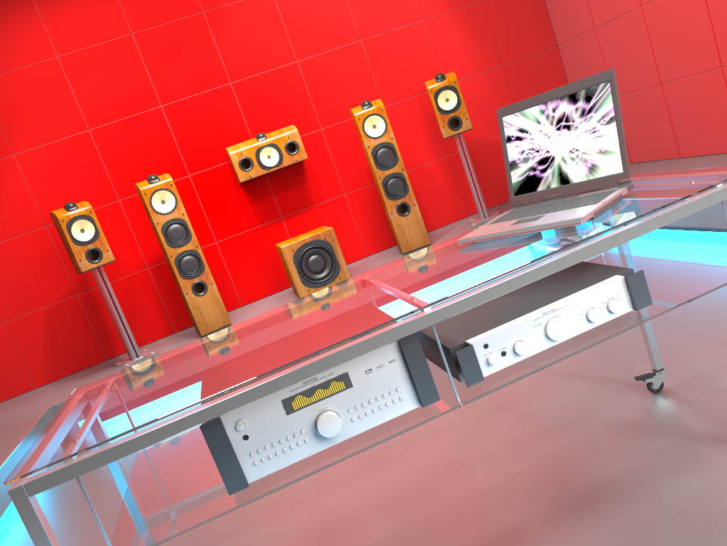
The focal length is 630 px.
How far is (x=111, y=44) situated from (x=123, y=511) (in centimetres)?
374

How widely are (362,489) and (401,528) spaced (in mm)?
295

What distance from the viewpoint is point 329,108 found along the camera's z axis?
4.57 metres

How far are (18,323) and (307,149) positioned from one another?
2.30 m

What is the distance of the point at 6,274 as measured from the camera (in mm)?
4192

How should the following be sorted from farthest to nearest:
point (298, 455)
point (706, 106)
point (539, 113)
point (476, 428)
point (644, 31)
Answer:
1. point (644, 31)
2. point (706, 106)
3. point (476, 428)
4. point (539, 113)
5. point (298, 455)

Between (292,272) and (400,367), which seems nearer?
(400,367)

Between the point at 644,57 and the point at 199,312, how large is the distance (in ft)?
10.9

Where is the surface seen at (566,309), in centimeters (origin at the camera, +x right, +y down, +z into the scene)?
(41, 7, 128)

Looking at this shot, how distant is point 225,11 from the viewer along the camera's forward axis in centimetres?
435

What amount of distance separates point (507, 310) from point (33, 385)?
3.97 meters

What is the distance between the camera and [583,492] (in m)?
1.61

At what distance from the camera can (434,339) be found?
4.38 feet

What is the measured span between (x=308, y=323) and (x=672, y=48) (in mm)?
3545

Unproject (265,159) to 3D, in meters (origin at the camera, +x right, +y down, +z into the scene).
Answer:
(-0.67, -0.77, 4.30)

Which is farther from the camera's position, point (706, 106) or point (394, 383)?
point (706, 106)

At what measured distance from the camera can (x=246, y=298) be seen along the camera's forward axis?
457 cm

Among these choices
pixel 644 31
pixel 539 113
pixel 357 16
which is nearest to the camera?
pixel 539 113

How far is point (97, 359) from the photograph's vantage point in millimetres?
4381

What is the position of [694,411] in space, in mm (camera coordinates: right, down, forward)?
(933, 391, 1773)

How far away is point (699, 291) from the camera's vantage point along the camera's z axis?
1330mm

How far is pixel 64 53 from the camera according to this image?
4.14 meters
